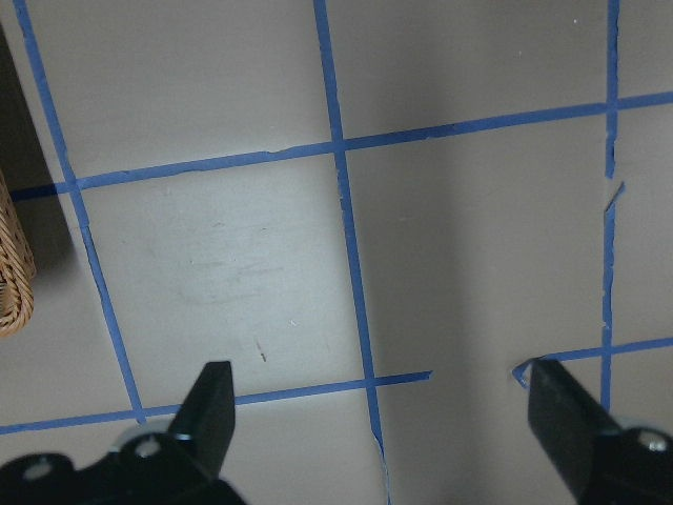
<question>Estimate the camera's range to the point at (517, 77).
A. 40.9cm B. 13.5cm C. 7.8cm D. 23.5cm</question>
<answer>A. 40.9cm</answer>
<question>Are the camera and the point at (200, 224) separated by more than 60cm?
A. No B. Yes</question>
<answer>A. No</answer>
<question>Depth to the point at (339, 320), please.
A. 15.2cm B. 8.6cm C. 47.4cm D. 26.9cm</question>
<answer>C. 47.4cm</answer>
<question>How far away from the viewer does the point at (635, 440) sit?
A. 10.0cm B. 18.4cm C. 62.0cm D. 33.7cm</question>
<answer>A. 10.0cm</answer>
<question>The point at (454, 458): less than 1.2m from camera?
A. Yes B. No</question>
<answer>A. Yes</answer>
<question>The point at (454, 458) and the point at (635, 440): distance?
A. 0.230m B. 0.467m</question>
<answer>B. 0.467m</answer>
